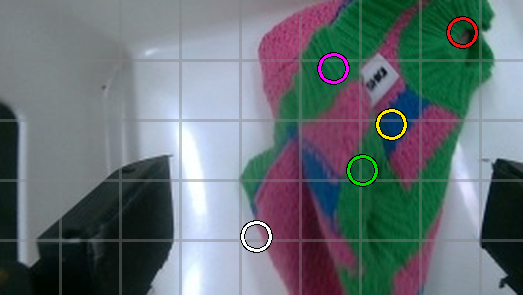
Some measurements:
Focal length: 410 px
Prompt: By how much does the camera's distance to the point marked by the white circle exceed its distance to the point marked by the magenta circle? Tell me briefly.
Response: Just about 0.039 m.

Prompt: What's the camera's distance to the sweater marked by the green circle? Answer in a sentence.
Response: That's 0.140 m.

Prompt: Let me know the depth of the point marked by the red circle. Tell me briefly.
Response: Estimated at 0.188 m.

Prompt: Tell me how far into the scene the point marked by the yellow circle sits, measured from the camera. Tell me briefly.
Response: Approximately 0.170 m.

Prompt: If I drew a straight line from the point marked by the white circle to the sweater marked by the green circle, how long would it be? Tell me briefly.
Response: Estimated: 0.073 m.

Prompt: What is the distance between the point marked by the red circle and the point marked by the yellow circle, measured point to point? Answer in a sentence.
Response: It comes to 0.062 m.

